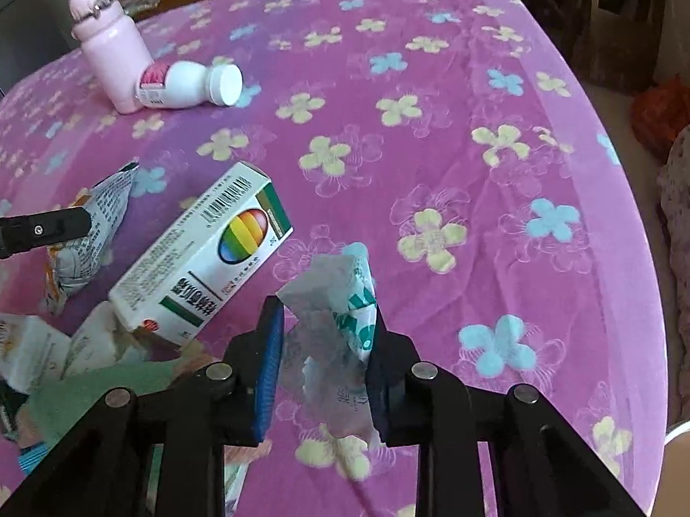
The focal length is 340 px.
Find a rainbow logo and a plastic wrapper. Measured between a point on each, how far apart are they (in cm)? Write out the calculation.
Rainbow logo: at (244, 232), depth: about 17.2 cm
Plastic wrapper: at (74, 262), depth: about 19.2 cm
Offset in the image plane: about 13.3 cm
Depth offset = 19.2 - 17.2 = 2.0 cm
Total distance = sqrt(offset in the image plane^2 + depth offset^2) = sqrt(13.3^2 + 2.0^2) = 13.4 cm
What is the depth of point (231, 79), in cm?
28.4
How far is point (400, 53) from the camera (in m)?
0.300
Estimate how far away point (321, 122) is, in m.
0.260
